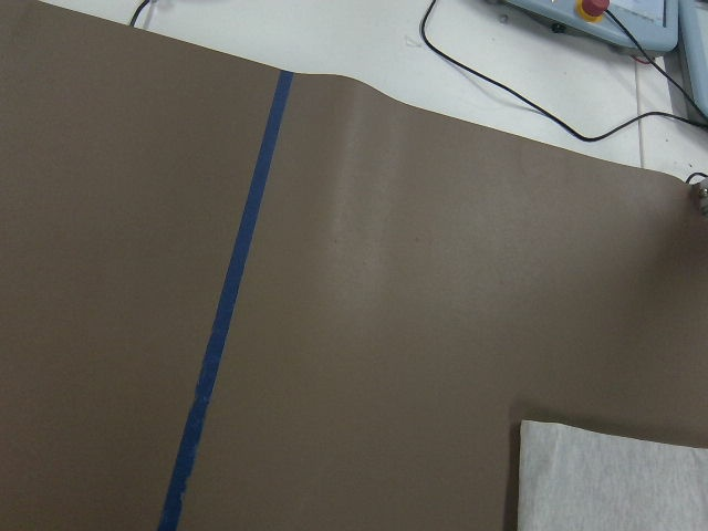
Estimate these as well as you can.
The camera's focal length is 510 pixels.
Q1. Kindly provide the distance between the surface at (52, 184) and the surface at (92, 107).
A1. 6.3 centimeters

Q2. Determine whether the surface at (10, 145) is positioned at a distance of less than 48 centimeters from the camera.
A2. yep

Q3. Does the surface at (401, 351) sit beyond the 46 centimeters mark from the camera?
A3. nope

